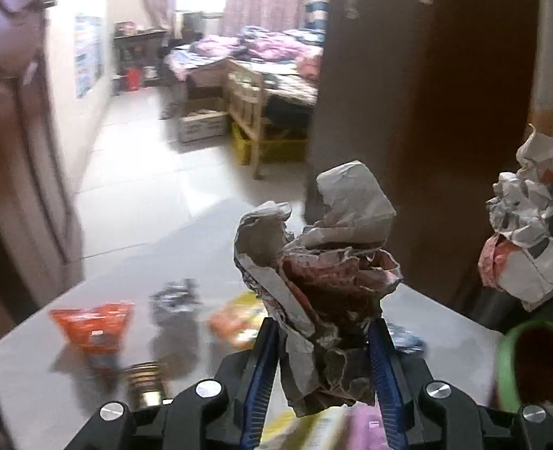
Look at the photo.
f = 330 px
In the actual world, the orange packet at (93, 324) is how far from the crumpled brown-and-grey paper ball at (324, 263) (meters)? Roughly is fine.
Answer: The distance is about 0.33 meters.
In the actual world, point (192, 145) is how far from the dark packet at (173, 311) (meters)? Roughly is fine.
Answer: The distance is about 1.85 meters.
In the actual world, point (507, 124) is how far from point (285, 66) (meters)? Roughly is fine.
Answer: The distance is about 2.12 meters.
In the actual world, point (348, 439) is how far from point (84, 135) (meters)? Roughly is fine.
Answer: The distance is about 2.28 meters.
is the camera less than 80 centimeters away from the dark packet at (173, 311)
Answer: yep
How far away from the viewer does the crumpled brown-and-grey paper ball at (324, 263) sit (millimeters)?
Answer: 108 millimeters.
